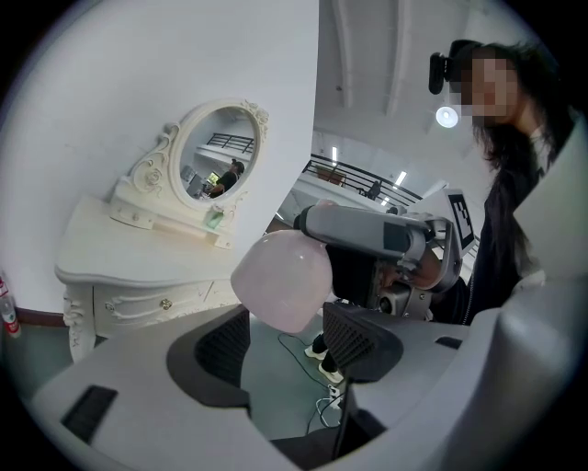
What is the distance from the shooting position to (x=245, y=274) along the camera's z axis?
92 millimetres

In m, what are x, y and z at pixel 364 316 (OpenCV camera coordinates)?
(0.041, 0.046, 0.065)

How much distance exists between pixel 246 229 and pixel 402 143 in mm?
5624

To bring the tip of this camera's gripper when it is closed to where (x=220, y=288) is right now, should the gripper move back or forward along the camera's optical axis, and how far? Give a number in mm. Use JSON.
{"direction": "forward", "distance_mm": 405}

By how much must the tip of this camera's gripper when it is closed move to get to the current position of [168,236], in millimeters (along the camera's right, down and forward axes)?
(-547, -46, 380)

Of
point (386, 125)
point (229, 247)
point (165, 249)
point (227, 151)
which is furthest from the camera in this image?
point (386, 125)

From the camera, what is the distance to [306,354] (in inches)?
50.09

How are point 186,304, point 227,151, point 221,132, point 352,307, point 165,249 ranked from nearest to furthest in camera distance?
point 352,307
point 186,304
point 165,249
point 221,132
point 227,151

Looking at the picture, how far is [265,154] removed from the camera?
0.881 metres

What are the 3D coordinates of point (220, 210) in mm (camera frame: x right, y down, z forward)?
(-402, -141, 723)

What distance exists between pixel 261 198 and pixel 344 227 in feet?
3.668

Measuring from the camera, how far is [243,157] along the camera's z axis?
803 mm

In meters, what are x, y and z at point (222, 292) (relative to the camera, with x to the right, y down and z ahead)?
(-0.298, 0.247, 0.540)

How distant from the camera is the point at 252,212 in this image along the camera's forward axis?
43.69 inches

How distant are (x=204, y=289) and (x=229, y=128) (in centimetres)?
79.7

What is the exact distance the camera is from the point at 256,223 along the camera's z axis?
49.06 inches

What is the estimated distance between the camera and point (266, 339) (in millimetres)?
1236

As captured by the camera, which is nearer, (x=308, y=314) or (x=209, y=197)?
(x=308, y=314)

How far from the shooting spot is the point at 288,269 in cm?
8.9

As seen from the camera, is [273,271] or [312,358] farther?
[312,358]

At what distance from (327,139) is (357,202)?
11.287 ft

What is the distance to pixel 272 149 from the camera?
3.033 feet

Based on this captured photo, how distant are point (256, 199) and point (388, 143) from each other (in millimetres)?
5291

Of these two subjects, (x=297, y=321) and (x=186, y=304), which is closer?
(x=297, y=321)

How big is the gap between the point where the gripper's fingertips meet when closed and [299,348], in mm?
1758

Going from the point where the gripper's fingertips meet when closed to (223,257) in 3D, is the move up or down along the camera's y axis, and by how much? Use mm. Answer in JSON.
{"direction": "down", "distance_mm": 86}
